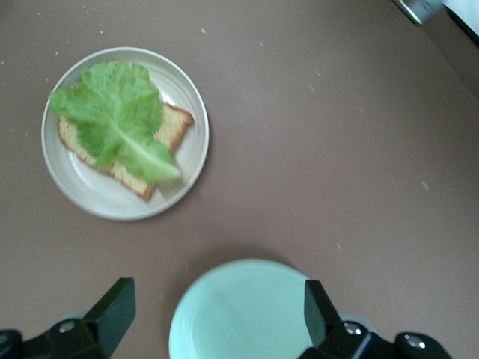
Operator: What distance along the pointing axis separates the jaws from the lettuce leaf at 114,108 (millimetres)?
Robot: Looks like 167 mm.
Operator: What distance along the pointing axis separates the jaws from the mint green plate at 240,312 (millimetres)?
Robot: Looks like 169 mm.
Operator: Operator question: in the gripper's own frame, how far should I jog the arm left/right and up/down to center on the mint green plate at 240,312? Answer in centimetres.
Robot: Move 1.2 cm to the right and 11.8 cm down.
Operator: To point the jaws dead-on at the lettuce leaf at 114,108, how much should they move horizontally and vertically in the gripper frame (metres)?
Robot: To center the lettuce leaf at 114,108 on the tool axis, the gripper moves 0.126 m to the left and 0.121 m up.
